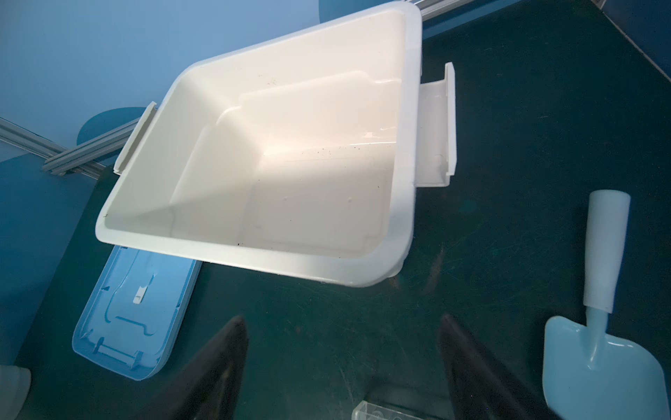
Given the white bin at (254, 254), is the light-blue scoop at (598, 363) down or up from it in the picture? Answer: Down.
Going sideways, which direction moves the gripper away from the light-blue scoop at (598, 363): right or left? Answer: Left.
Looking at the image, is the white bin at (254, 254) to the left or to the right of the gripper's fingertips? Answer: Left.
